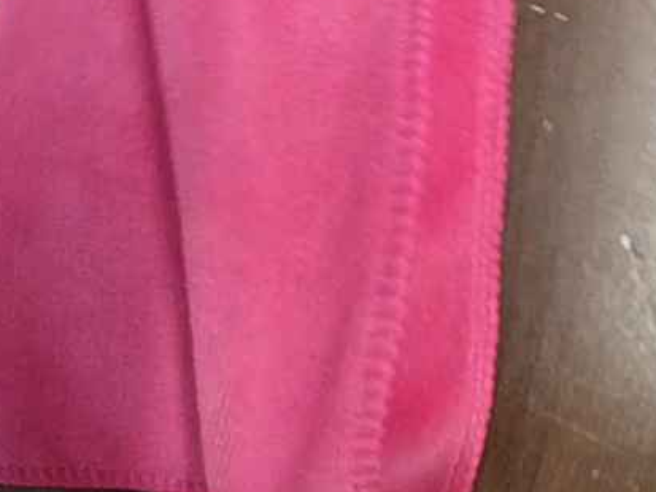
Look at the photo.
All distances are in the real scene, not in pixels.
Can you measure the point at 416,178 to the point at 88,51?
8.8 centimeters

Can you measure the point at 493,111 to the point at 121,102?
8.7 centimeters

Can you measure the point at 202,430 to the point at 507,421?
7.1 centimeters

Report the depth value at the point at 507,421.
11.5 centimeters

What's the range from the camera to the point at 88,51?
12.1 centimeters

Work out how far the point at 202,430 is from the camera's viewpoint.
11.7 centimeters

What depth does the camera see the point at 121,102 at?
12.0 centimeters

